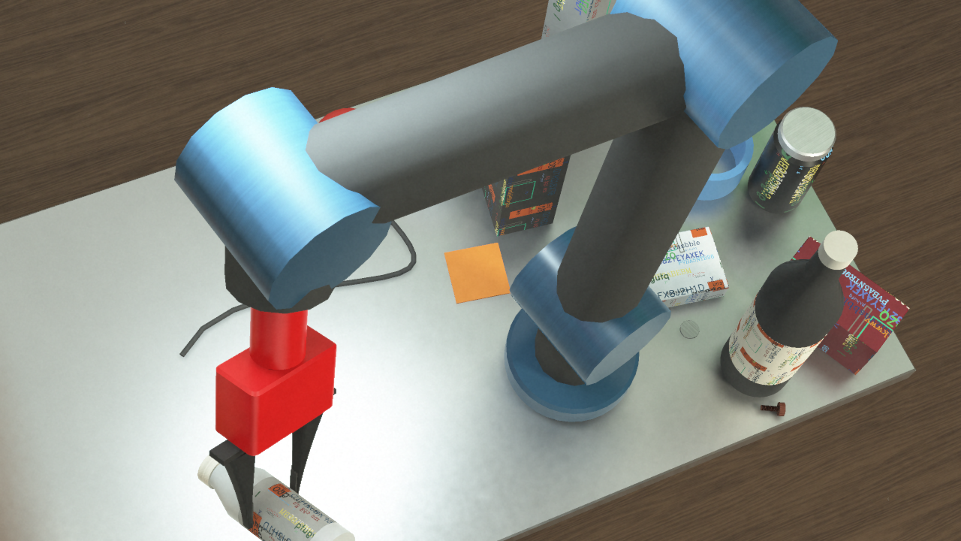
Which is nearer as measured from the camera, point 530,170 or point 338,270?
point 338,270

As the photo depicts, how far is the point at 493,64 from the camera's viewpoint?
3.128 feet

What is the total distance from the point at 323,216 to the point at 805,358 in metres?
0.640

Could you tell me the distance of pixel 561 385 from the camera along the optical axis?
144.0 cm

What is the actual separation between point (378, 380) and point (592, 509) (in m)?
0.683

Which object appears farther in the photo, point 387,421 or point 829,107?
point 829,107

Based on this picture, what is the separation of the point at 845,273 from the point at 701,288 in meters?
0.148

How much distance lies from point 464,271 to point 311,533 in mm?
461

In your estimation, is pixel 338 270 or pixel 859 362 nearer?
pixel 338 270

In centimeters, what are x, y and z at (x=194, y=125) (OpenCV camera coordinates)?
(-45.3, -22.9, 225.3)

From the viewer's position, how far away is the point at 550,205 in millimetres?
1503

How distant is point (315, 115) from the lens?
227.4 cm

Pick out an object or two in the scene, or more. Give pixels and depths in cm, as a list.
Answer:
- tile (477,273): 151.8 cm
- bottle (273,508): 114.1 cm

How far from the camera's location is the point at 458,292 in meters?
1.508

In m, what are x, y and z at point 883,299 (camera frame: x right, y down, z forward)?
(0.414, 0.030, 1.461)

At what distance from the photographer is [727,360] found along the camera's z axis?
1.471 meters

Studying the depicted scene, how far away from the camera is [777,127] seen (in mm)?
1477

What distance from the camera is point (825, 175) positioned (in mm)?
2293
